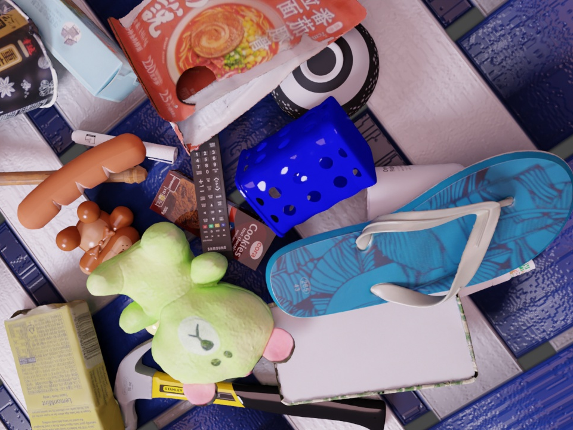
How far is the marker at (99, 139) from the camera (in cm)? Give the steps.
Edge pixels: (71, 135), (177, 156)
Real size across the view ~ 12.9 cm
Apparent size = sqrt((177 - 71)**2 + (156 - 135)**2) = 108 px
Focal length ~ 550 px
Distance = focal length * real size / apparent size = 550 * 12.9 / 108 = 65.7 cm
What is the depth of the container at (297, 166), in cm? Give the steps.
Edge pixels: (248, 204), (361, 134)
Real size across the view ~ 13.5 cm
Apparent size = sqrt((361 - 248)**2 + (204 - 134)**2) = 133 px
Distance = focal length * real size / apparent size = 550 * 13.5 / 133 = 55.8 cm
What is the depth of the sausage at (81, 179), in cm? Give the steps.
Edge pixels: (18, 219), (141, 139)
Real size across the view ~ 16.5 cm
Apparent size = sqrt((141 - 18)**2 + (219 - 139)**2) = 147 px
Distance = focal length * real size / apparent size = 550 * 16.5 / 147 = 61.7 cm
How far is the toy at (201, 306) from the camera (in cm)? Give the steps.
Edge pixels: (132, 246), (247, 376)
Real size across the view ~ 18.9 cm
Apparent size = sqrt((247 - 132)**2 + (376 - 246)**2) = 174 px
Distance = focal length * real size / apparent size = 550 * 18.9 / 174 = 59.7 cm
